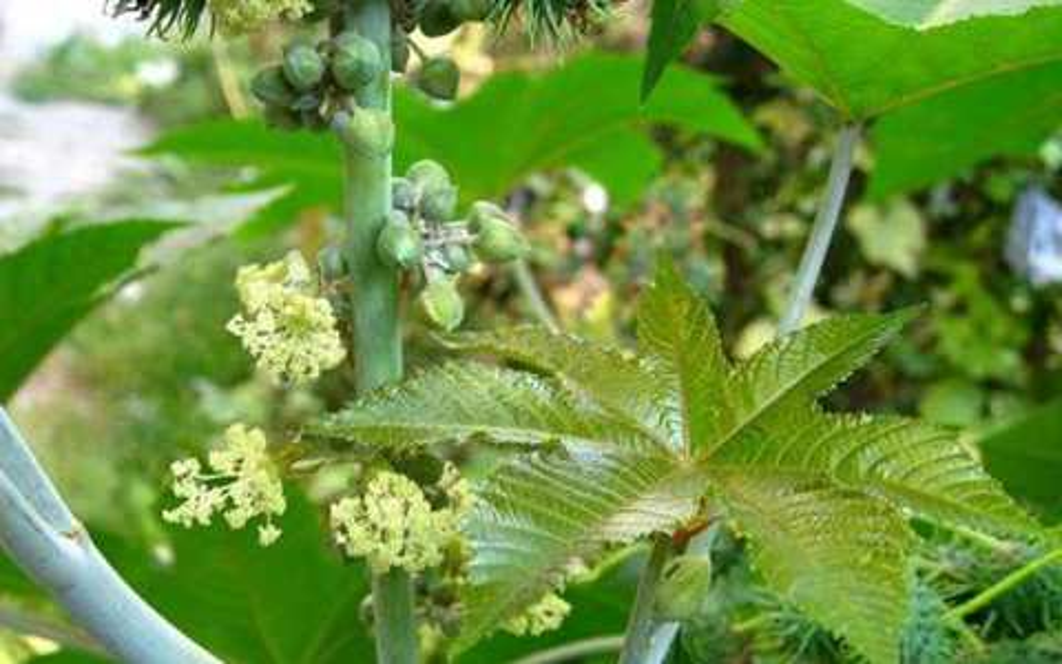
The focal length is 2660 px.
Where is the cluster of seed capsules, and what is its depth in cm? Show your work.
Pixel: (443, 237)
Edge pixels: (408, 171), (463, 317)
Size in pixels = √((463 - 408)² + (317 - 171)²) = 156 px
Physical size ≈ 4.0 cm
Depth = focal length × physical size / size in pixels = 2660 × 4.0 / 156 = 68.2 cm
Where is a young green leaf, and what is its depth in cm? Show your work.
Pixel: (476, 412)
Edge pixels: (313, 426), (653, 443)
Size in pixels = √((653 - 313)² + (443 - 426)²) = 340 px
Physical size ≈ 8.6 cm
Depth = focal length × physical size / size in pixels = 2660 × 8.6 / 340 = 67.3 cm
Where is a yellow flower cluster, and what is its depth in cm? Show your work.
Pixel: (401, 523)
Edge pixels: (335, 534), (470, 505)
Size in pixels = √((470 - 335)² + (534 - 505)²) = 138 px
Physical size ≈ 3.4 cm
Depth = focal length × physical size / size in pixels = 2660 × 3.4 / 138 = 65.5 cm
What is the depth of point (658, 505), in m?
0.65
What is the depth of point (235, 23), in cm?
66.2
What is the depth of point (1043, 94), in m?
1.01
